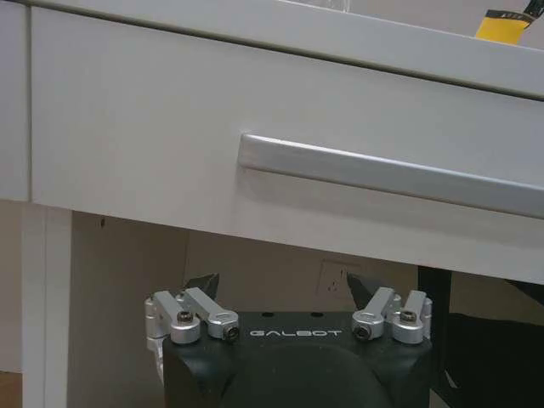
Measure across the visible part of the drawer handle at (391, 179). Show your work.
Actual size ~ 1.9 cm
Opposite edges: (389, 192), (395, 161)
Apparent size = sqrt((395 - 389)**2 + (192 - 161)**2) = 32 px
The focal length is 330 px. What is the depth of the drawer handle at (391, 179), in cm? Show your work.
Depth = focal length * actual size / apparent size = 330 * 1.9 / 32 = 19.6 cm
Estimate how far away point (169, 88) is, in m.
0.212
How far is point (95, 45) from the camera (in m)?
0.206
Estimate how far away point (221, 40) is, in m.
0.207
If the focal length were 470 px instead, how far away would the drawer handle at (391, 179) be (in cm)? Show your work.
Depth = focal length * actual size / apparent size = 470 * 1.9 / 32 = 27.9 cm
